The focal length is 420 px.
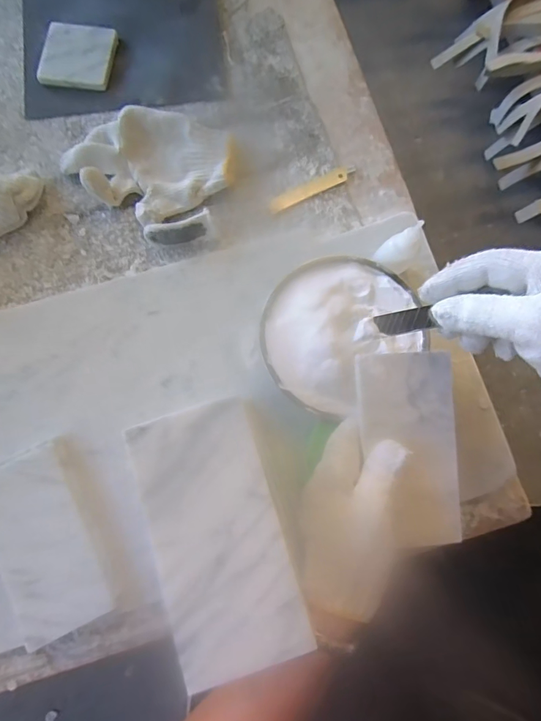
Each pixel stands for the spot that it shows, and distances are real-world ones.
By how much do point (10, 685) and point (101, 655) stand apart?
0.08 meters

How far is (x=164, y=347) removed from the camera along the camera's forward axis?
40.8 centimetres

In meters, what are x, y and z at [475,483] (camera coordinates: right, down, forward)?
(0.198, 0.119, 0.404)

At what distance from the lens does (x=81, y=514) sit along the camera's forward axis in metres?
0.36

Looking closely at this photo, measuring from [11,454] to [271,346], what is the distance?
0.26 meters

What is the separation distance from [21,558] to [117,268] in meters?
0.28

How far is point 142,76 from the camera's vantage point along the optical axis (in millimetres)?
478

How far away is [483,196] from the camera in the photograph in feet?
4.53

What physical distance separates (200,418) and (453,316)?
0.19 metres

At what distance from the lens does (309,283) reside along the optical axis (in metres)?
0.38

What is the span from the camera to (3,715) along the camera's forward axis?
0.97m

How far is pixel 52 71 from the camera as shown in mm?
468

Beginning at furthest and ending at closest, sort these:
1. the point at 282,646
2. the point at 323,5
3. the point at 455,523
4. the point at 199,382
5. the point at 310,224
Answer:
the point at 323,5 → the point at 310,224 → the point at 199,382 → the point at 455,523 → the point at 282,646

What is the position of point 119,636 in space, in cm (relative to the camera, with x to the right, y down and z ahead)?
(-13.4, 24.4, 36.8)

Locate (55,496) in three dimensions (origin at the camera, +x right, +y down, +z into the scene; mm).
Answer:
(-188, 119, 366)

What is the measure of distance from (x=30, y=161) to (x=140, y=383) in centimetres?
28.2

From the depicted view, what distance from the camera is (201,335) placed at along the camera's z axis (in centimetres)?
41.0

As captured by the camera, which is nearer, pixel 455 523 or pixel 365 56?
pixel 455 523

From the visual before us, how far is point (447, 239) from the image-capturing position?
1.44 meters

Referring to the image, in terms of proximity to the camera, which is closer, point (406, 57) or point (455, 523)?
point (455, 523)

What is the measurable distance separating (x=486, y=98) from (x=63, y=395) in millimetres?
1572

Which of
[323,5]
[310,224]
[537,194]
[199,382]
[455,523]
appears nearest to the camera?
[455,523]

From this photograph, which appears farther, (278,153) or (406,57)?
(406,57)
